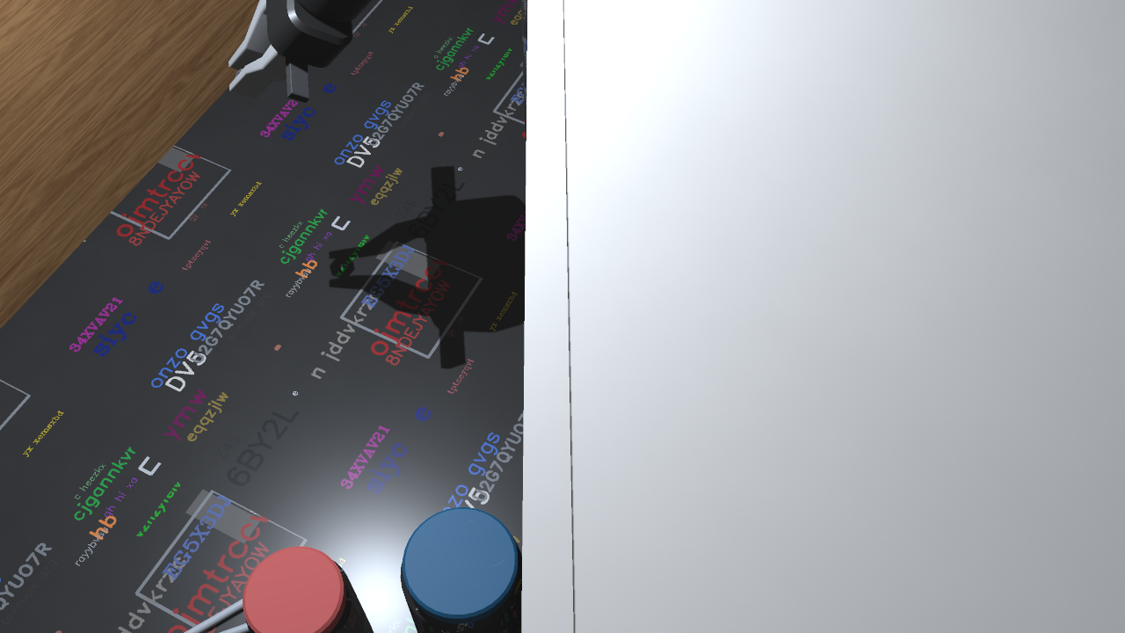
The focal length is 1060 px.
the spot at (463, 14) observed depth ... 1.170 meters
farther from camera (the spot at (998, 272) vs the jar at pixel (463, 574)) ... the jar at pixel (463, 574)
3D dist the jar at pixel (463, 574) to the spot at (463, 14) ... 0.688 meters
